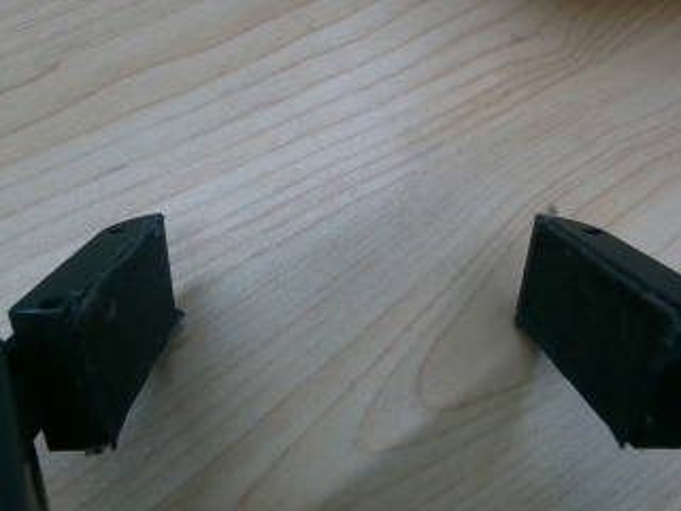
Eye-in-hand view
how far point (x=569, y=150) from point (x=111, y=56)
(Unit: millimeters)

132 mm.

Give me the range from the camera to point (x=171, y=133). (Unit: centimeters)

12.3 cm.

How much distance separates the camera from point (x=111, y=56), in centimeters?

13.2 cm.

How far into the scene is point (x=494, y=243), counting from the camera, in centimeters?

11.4 cm.

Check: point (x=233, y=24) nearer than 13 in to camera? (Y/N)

Y.

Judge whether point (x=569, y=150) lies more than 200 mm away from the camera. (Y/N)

N.

